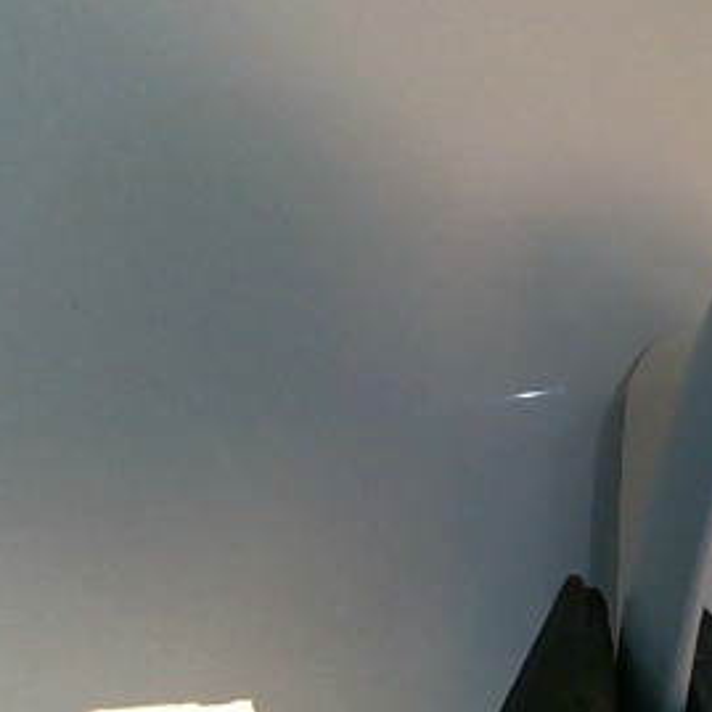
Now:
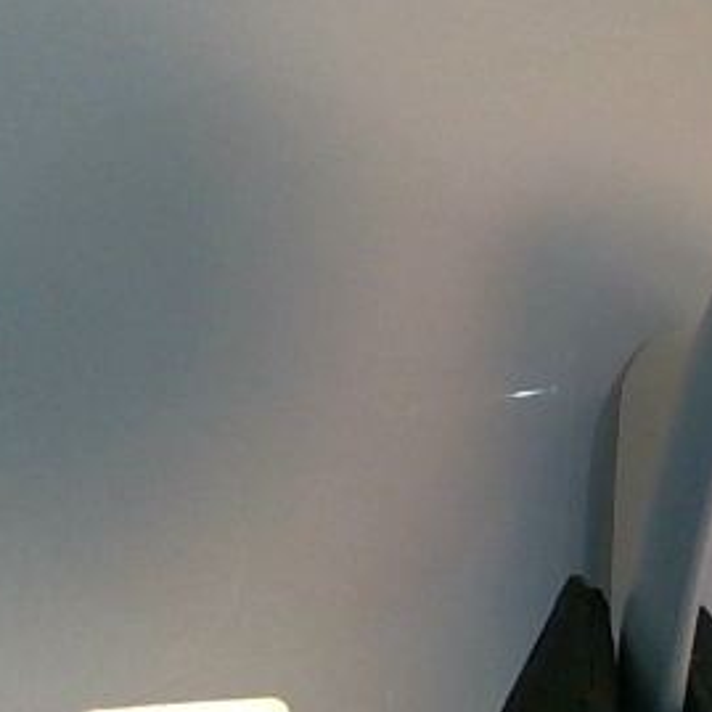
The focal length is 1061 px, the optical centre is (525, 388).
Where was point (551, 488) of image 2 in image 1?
[554, 490]
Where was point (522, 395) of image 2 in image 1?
[526, 396]
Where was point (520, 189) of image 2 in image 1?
[524, 191]
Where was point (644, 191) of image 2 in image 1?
[648, 193]
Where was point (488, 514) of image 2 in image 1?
[491, 516]
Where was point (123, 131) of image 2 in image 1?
[128, 133]
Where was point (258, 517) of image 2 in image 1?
[261, 519]
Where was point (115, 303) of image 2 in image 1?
[120, 305]
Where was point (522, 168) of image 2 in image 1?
[527, 170]
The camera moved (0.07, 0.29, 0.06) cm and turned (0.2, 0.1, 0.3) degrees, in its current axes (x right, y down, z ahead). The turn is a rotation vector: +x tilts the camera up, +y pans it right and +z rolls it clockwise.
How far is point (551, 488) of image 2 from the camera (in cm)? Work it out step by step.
Same point in image 1: (554, 490)
Lens distortion: small
Corrected for the turn = (554, 490) rotated by (-0.2, -0.1, -0.3) degrees = (553, 494)
Shift in y = 494 - 488 = 6 px, too small to triangulate
Depth ≈ 45.1 cm
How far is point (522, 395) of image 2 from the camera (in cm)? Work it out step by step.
Same point in image 1: (526, 396)
Lens distortion: small
Corrected for the turn = (526, 396) rotated by (-0.2, -0.1, -0.3) degrees = (524, 400)
Shift in y = 400 - 395 = 5 px, too small to triangulate
Depth ≈ 45.0 cm
